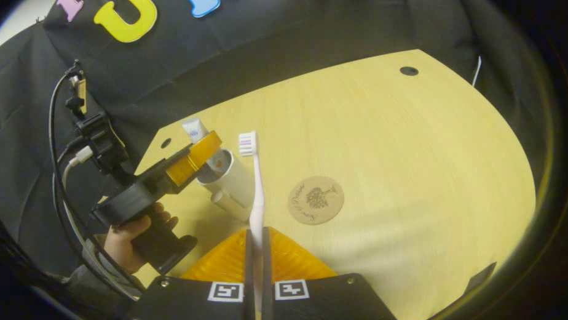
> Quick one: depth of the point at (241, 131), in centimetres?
about 53.8 centimetres
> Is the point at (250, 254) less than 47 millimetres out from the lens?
no
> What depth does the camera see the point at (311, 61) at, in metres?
about 0.559 metres
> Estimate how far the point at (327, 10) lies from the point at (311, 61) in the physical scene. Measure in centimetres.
about 20.9 centimetres
